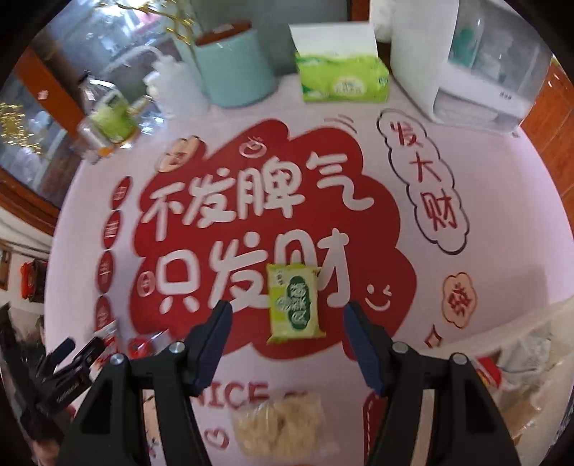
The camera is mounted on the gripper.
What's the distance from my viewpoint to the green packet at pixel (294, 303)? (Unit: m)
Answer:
0.175 m
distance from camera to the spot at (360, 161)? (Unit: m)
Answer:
0.229 m
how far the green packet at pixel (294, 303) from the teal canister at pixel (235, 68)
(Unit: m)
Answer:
0.317 m
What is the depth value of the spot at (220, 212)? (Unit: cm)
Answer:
23.2 cm
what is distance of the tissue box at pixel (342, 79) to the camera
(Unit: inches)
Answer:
9.1 in
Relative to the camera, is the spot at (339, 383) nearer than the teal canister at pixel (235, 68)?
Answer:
Yep
